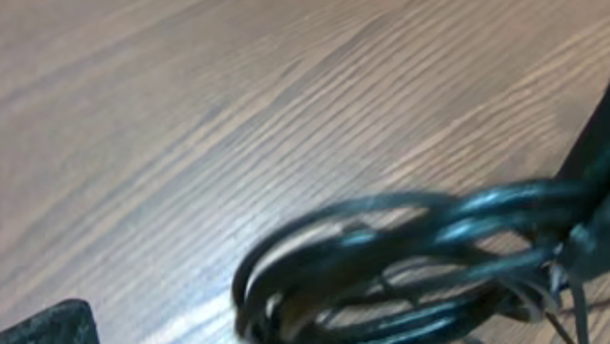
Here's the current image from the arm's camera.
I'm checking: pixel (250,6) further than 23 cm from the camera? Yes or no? yes
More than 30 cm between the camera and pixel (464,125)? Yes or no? yes
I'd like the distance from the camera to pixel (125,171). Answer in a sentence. The camera is 44.2 cm from pixel (125,171).
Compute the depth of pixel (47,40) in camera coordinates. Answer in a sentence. I'd say 48.3 cm.
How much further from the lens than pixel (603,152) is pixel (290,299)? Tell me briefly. Just about 2.8 cm.
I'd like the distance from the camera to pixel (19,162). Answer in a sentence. That's 44.0 cm.
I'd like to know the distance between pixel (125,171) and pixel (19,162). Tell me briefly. Just about 7.1 cm.
